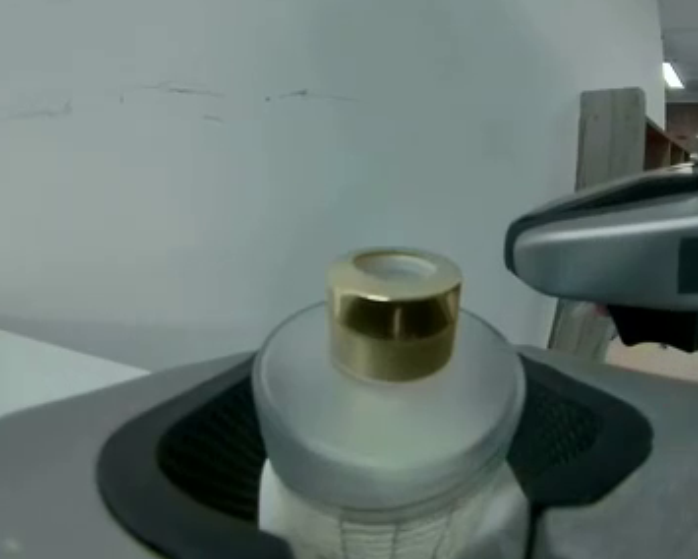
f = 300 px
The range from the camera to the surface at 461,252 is 0.398 m.
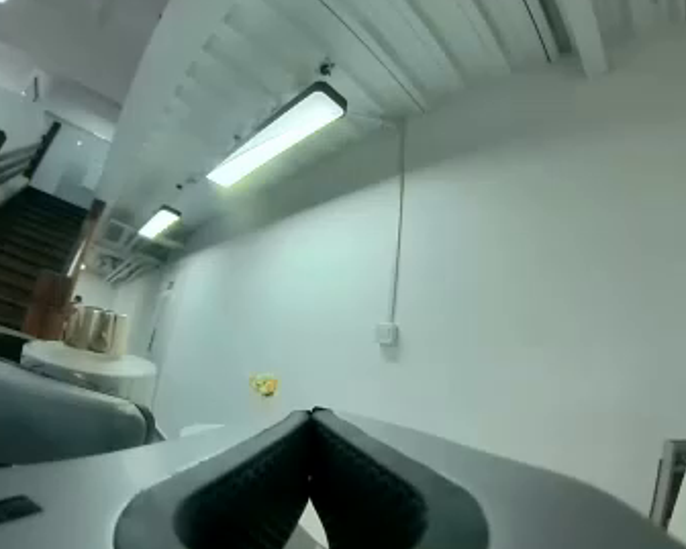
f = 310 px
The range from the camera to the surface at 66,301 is 1.139 m.
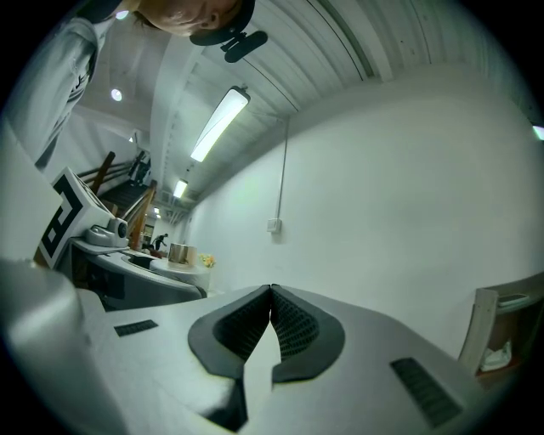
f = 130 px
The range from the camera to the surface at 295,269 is 0.668 m.
